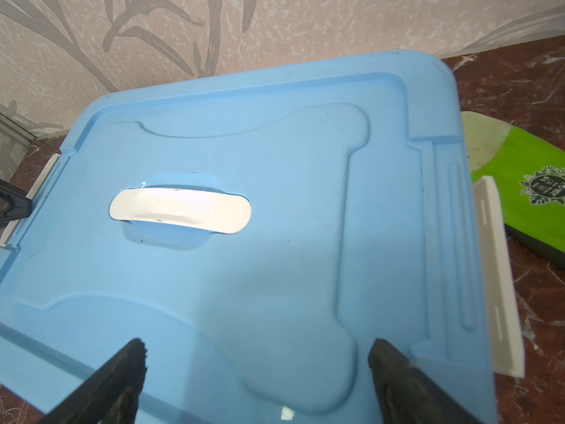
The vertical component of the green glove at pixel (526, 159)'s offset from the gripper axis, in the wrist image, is 2.1 centimeters up.
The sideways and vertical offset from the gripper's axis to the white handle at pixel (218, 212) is 2.1 centimeters to the left and 2.1 centimeters up.
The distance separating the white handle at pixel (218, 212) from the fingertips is 7.8 centimeters.
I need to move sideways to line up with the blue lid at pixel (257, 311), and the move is 0.3 centimeters to the right.
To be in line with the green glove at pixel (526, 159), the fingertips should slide 29.4 centimeters to the right.
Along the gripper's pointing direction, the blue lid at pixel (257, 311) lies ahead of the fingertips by 2.4 centimeters.
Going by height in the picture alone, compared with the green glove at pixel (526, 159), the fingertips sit lower.
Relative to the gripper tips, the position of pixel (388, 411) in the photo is lower.
